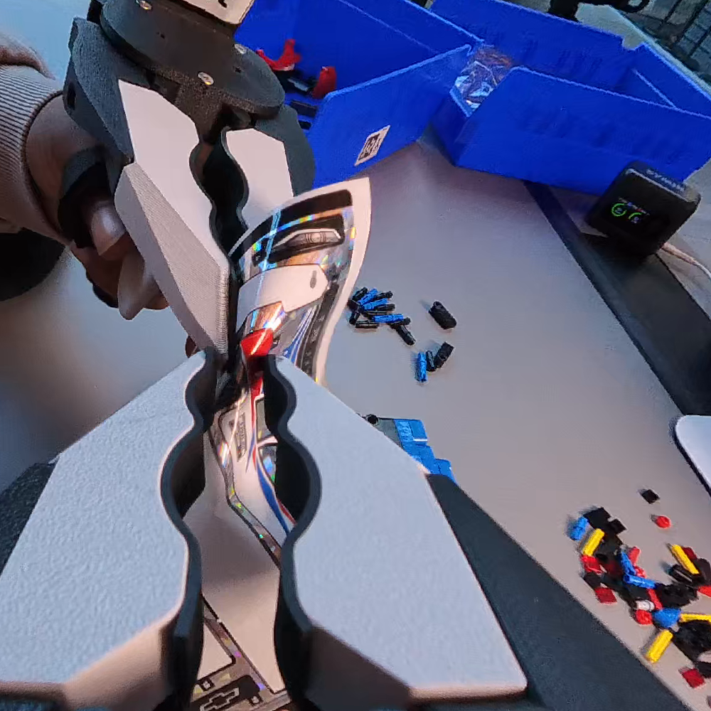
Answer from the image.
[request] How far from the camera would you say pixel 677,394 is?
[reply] Estimated at 0.499 m.
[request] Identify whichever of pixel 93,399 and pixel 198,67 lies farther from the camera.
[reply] Pixel 93,399 lies farther out.
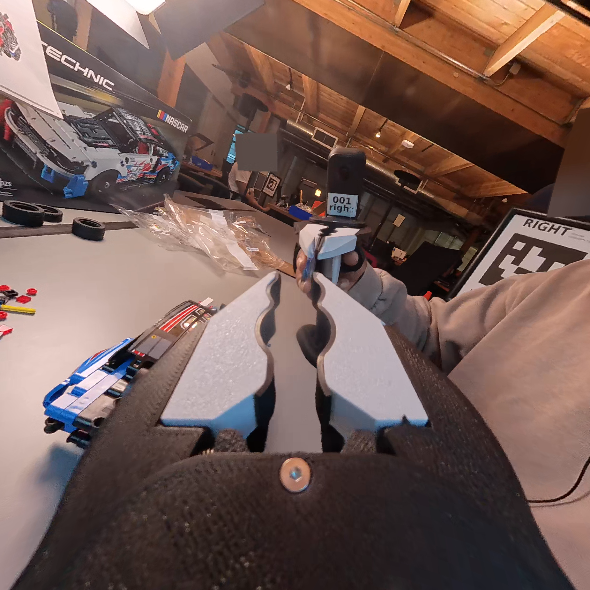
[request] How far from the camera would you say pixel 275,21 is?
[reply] Estimated at 3.435 m.
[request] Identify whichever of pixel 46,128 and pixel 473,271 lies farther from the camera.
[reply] Pixel 473,271 lies farther out.
